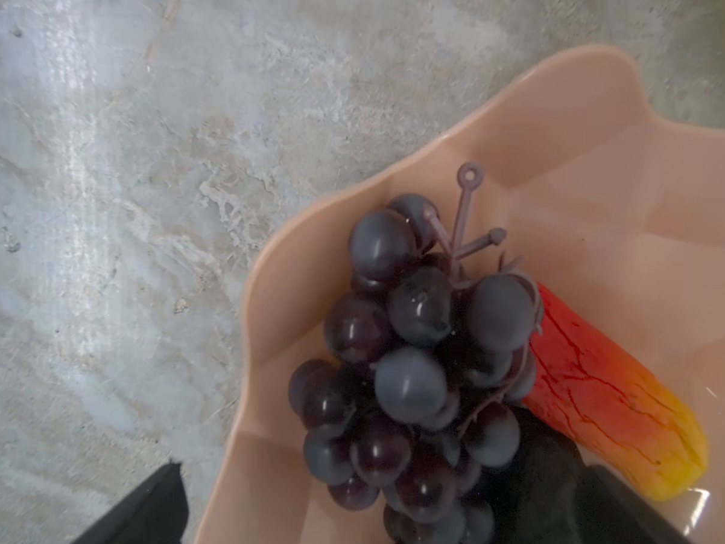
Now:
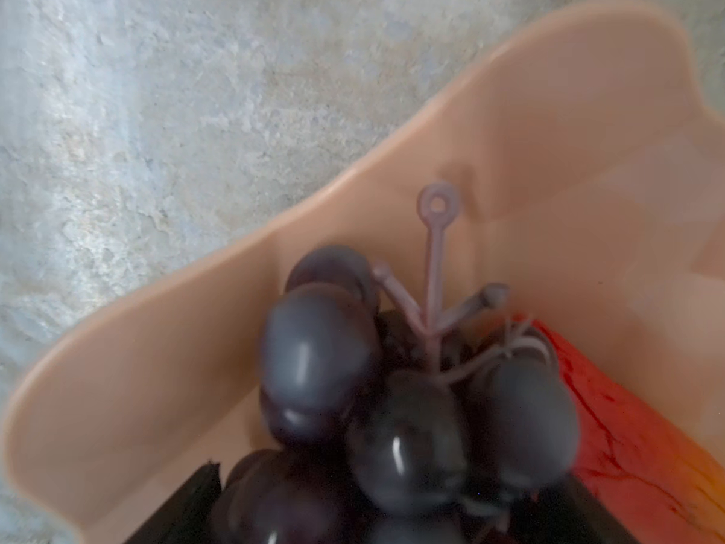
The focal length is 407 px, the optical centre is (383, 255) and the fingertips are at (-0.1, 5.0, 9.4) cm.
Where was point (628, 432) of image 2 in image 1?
[590, 348]
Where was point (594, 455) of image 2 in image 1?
[566, 364]
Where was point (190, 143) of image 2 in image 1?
[296, 128]
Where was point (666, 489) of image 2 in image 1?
[615, 385]
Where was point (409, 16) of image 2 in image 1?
[452, 46]
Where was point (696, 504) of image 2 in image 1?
[636, 395]
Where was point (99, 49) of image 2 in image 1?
[239, 58]
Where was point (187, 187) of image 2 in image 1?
[290, 160]
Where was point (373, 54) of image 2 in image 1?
[426, 71]
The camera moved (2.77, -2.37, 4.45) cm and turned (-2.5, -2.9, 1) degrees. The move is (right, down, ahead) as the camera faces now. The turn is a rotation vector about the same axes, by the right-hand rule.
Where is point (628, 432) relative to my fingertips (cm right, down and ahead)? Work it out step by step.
In image 1: (590, 348)
Lens distortion: small
With the camera's turn undone = (590, 348) rotated by (2.5, 2.9, -1) degrees = (616, 328)
Parallax in y = 328 − 432 = -104 px
Pixels from centre = 328 − 255 = 73 px
Depth = (focal length × move down − pixels from centre × move ahead) ÷ parallax = (407 × (-2.37) − 73 × 4.45) ÷ (-104) = (-964.59 − 324.85) ÷ (-104) = -1289.44 ÷ (-104) = 12.4 cm
Right of the camera ≈ 7.6 cm
Down from the camera ≈ 5.1 cm
Offset = (right, down, depth) − fingertips = (7.6, 5.1, 12.4) − (-0.1, 5.0, 9.4) = (7.7, 0.1, 3.0) cm
Between the fingers? no
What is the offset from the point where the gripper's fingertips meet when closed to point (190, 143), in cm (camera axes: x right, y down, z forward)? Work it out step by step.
In image 1: (296, 128)
Lens distortion: small
With the camera's turn undone = (296, 128) rotated by (2.5, 2.9, -1) degrees = (314, 111)
Parallax in x = 314 − 190 = 124 px
Pixels from centre = 314 − 383 = -69 px
Depth = (focal length × move right − pixels from centre × move ahead) ÷ parallax = (407 × 2.77 − (-69) × 4.45) ÷ 124 = (1127.39 − (-307.05)) ÷ 124 = 1434.44 ÷ 124 = 11.6 cm
Right of the camera ≈ -5.5 cm
Down from the camera ≈ -3.0 cm
Offset = (right, down, depth) − fingertips = (-5.5, -3.0, 11.6) − (-0.1, 5.0, 9.4) = (-5.4, -8.0, 2.2) cm
Between the fingers? no
